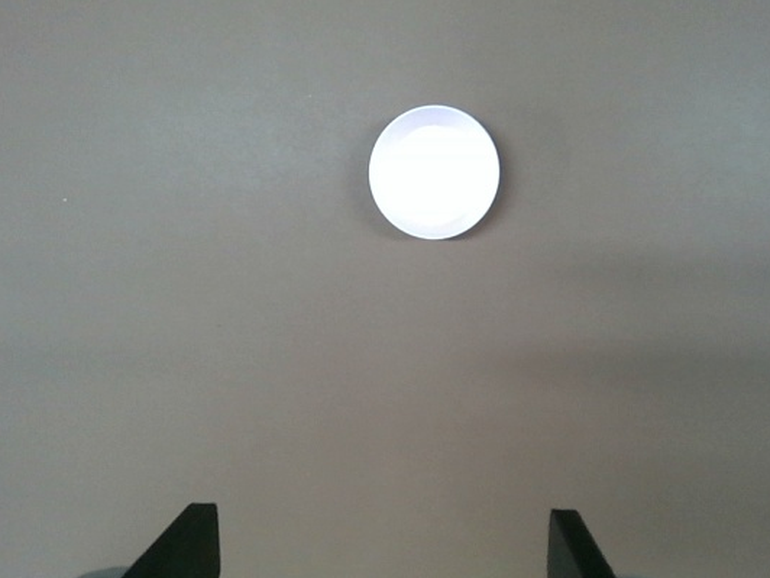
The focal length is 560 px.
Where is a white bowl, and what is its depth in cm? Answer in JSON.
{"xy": [433, 160], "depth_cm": 54.4}
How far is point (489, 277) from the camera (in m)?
0.58
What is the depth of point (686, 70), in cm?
52.0
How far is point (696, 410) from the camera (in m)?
0.59
